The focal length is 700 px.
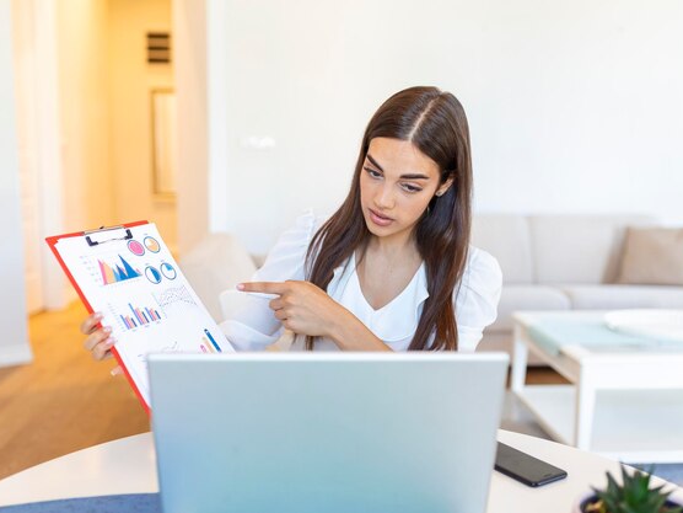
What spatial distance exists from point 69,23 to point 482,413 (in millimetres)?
5331

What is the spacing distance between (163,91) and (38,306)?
2989mm

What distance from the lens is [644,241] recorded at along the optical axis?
379 cm

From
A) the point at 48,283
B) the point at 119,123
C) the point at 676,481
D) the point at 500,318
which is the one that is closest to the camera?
the point at 676,481

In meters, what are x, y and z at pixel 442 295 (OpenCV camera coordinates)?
(0.19, 0.07, 1.31)

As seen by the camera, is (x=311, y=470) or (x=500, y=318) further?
(x=500, y=318)

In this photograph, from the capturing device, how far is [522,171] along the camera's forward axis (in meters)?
4.23

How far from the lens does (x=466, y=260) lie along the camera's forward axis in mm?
1348

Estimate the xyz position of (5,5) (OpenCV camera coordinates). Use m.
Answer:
(-1.63, -1.22, 3.37)

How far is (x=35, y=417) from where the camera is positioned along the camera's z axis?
283 centimetres

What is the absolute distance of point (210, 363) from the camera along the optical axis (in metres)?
0.58

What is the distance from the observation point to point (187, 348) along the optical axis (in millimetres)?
994

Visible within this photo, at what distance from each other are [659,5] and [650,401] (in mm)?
2556

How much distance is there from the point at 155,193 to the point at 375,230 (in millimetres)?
6123

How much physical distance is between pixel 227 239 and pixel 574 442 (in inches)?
66.8

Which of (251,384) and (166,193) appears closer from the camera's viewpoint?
(251,384)

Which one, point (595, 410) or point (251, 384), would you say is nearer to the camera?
point (251, 384)

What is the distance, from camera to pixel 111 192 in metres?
6.66

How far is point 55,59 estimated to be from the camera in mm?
4745

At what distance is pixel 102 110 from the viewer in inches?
247

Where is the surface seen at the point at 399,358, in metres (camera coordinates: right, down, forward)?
(0.05, 0.09, 0.59)

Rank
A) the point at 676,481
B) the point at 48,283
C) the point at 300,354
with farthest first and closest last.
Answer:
the point at 48,283 > the point at 676,481 > the point at 300,354

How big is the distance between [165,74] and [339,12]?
134 inches
